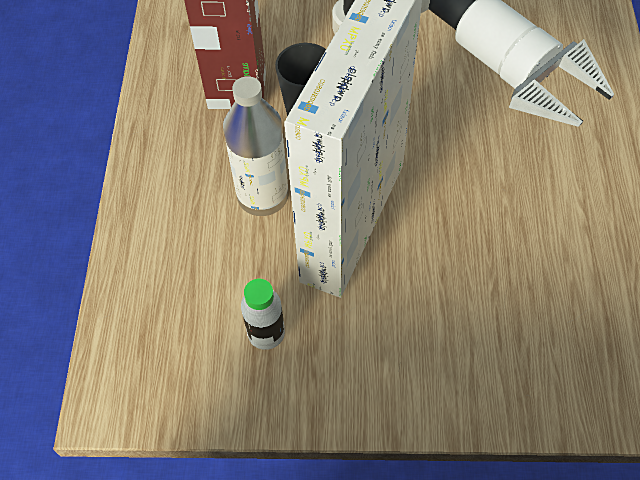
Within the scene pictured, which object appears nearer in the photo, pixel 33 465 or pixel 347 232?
pixel 347 232

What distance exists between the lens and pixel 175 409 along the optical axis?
0.865 m

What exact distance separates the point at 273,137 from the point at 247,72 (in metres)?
0.176

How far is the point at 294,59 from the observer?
100.1 centimetres

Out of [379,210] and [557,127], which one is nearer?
[379,210]

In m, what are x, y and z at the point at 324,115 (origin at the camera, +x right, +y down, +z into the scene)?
(0.004, -0.107, 0.686)

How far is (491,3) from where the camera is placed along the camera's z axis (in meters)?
0.828

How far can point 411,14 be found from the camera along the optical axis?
76.2cm

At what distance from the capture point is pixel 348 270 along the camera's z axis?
2.995 ft

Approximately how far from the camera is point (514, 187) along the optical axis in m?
1.003

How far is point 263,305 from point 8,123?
1.560 metres

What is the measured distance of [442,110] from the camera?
1068mm

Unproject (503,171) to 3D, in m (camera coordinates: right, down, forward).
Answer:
(0.233, -0.087, 1.015)

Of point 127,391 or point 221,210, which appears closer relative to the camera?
point 127,391

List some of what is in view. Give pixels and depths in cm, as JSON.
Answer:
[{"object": "bottle", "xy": [256, 150], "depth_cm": 87.4}]

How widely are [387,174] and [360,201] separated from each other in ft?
0.360

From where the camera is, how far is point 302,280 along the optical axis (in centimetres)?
93.2

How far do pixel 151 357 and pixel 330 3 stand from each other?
0.591m
